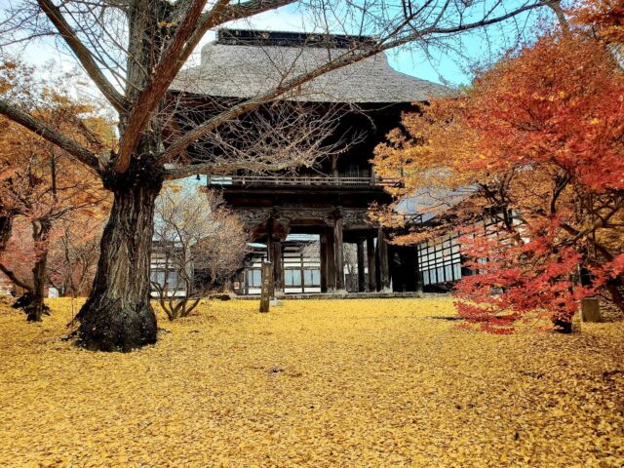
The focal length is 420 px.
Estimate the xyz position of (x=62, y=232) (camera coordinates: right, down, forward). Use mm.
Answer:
(-5611, -33, 9367)

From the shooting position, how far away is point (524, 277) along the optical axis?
5402 mm

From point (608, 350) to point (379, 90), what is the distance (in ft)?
38.3

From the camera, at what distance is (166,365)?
4.77 m

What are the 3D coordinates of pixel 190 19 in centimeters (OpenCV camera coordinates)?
(-97, -170, 331)

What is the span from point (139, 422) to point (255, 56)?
15586mm

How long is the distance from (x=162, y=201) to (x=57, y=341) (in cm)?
440

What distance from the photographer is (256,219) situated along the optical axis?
47.6ft

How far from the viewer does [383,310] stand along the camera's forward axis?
389 inches

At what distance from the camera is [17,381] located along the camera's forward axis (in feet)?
13.6

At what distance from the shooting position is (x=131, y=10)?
497 centimetres

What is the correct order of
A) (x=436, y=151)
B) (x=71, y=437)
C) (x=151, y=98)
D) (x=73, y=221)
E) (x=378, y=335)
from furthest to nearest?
(x=73, y=221)
(x=436, y=151)
(x=378, y=335)
(x=151, y=98)
(x=71, y=437)

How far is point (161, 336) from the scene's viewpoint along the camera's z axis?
6.14 meters

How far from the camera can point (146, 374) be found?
440 centimetres

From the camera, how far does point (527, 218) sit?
22.6ft

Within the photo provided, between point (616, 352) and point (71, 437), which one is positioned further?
point (616, 352)

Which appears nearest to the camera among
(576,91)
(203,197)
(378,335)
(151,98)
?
(151,98)

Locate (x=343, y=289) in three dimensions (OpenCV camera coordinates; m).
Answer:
(1.09, 1.90, 14.37)

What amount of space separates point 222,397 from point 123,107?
12.3ft

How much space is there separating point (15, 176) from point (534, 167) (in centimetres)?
949

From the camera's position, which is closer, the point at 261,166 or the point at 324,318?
the point at 261,166

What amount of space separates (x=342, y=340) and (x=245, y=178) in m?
8.87
